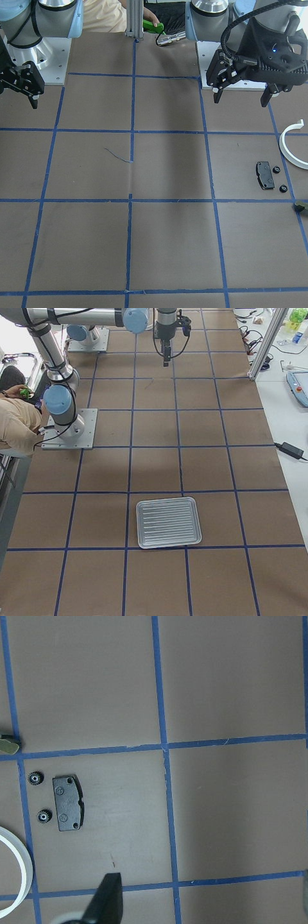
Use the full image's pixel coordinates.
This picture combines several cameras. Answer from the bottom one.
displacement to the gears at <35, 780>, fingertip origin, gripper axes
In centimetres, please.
26.2 centimetres to the left, then 0.8 centimetres up, then 33.1 centimetres forward

